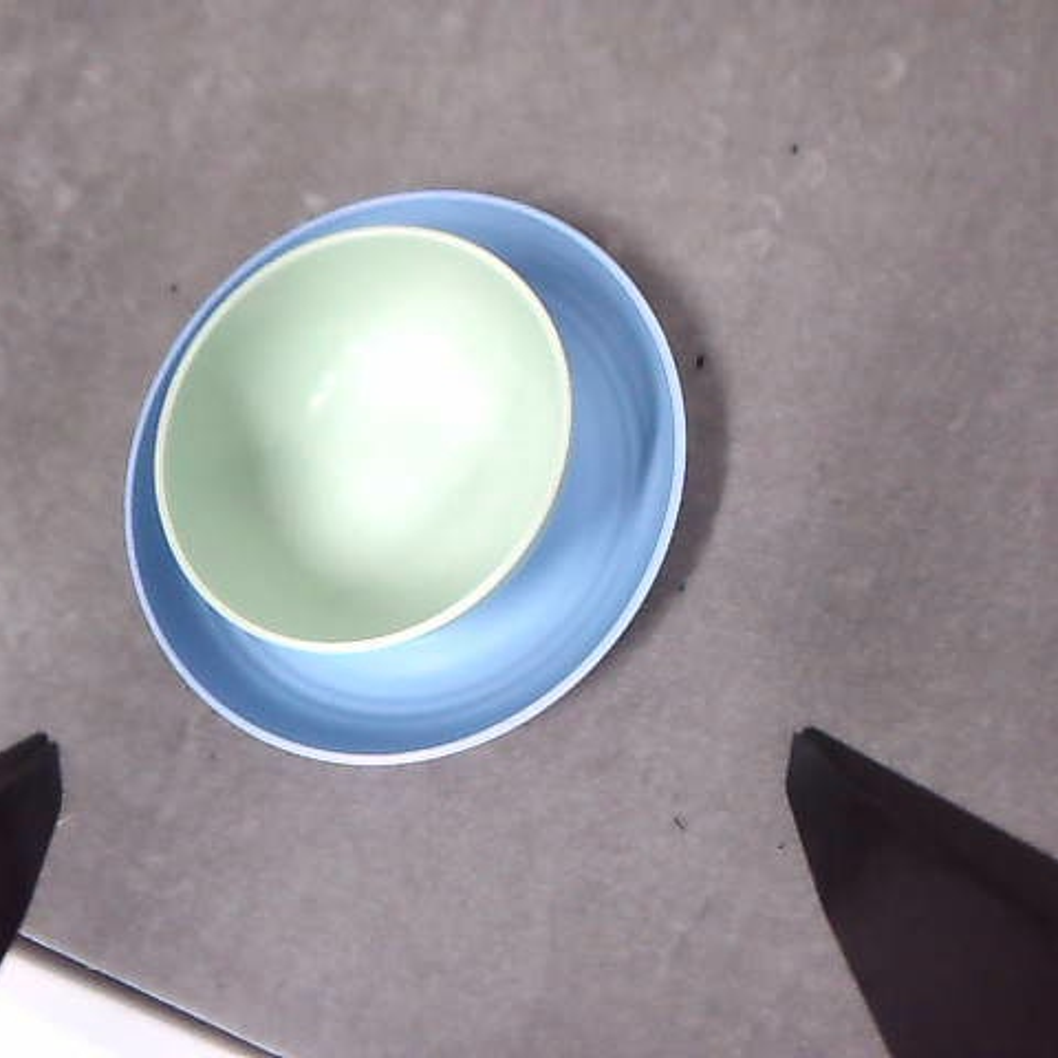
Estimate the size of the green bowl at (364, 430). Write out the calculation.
Actual size ≈ 13.7 cm
Edge pixels: (362, 228), (362, 649)
Size in the image = 649 − 228 = 421 px
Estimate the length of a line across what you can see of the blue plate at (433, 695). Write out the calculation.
Actual size ≈ 19.9 cm
Edge pixels: (195, 688), (615, 267)
Size in the image = √((615 − 195)² + (688 − 267)²) = 595 px
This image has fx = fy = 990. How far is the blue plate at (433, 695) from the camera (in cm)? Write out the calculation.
Depth = focal length × actual size ÷ size in the image = 990 × 19.9 ÷ 595 = 33.1 cm
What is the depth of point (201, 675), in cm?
34.1
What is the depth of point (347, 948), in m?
0.323
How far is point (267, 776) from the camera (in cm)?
34.8
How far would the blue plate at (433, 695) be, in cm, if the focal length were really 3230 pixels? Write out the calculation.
Depth = focal length × actual size ÷ size in the image = 3230 × 19.9 ÷ 595 = 108.0 cm
